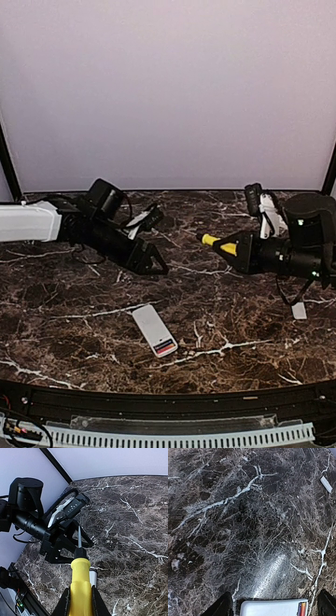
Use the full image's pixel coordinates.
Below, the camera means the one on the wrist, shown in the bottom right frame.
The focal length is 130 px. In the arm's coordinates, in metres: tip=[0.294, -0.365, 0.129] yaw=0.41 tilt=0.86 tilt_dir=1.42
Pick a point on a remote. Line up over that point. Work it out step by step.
Remote: pixel (274, 611)
Going straight down, the gripper lands at: (236, 581)
Error right in the picture ≈ 0.056 m
Error up in the picture ≈ -0.051 m
Picture right, in the arm's axes = (cos(yaw), sin(yaw)) = (cos(0.41), sin(0.41)) = (0.917, 0.399)
Picture up, in the arm's axes = (-sin(yaw), cos(yaw)) = (-0.399, 0.917)
Move = error right * picture right + error up * picture up = 0.056 * (0.917, 0.399) + (-0.051) * (-0.399, 0.917) = (0.072, -0.024) m
Target = tip + move = (0.294, -0.365) + (0.072, -0.024) = (0.366, -0.389) m
Length of the move = sqrt(0.072^2 + (-0.024)^2) = 0.076 m
Lined up before moving (within 0.02 m)? 0.076 >= 0.02, so no
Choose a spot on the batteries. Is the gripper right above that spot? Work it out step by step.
Batteries: pixel (301, 611)
Going straight down, the gripper lands at: (236, 581)
Error right in the picture ≈ 0.119 m
Error up in the picture ≈ -0.067 m
Picture right, in the arm's axes = (cos(yaw), sin(yaw)) = (cos(0.41), sin(0.41)) = (0.917, 0.399)
Picture up, in the arm's axes = (-sin(yaw), cos(yaw)) = (-0.399, 0.917)
Move = error right * picture right + error up * picture up = 0.119 * (0.917, 0.399) + (-0.067) * (-0.399, 0.917) = (0.136, -0.014) m
Target = tip + move = (0.294, -0.365) + (0.136, -0.014) = (0.430, -0.379) m
Length of the move = sqrt(0.136^2 + (-0.014)^2) = 0.137 m
Lined up (within 0.02 m)? 0.137 >= 0.02, so no
